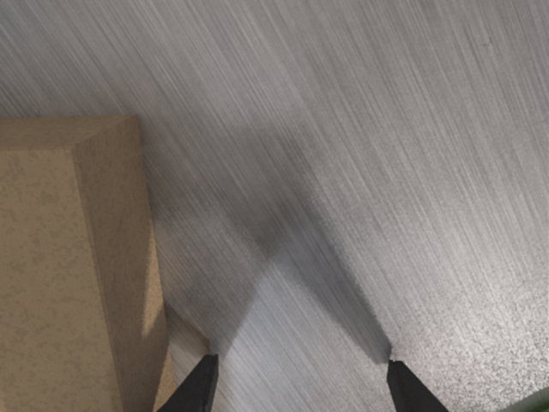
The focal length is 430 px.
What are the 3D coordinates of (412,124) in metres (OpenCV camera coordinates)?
(0.044, -0.026, 0.138)

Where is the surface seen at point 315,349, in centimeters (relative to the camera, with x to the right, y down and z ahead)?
(1.6, 5.7, 17.0)

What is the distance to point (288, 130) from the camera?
0.139m

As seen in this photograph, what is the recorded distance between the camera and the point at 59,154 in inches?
3.82

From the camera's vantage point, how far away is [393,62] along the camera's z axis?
131 millimetres

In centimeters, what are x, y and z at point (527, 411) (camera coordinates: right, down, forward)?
(10.5, 8.5, 17.9)

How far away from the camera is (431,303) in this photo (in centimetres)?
16.1

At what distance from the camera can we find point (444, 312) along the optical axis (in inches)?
6.39

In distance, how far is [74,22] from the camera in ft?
0.423

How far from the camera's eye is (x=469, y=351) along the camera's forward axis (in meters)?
0.168

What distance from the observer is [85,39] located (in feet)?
0.428

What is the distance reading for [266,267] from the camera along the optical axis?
0.516 ft
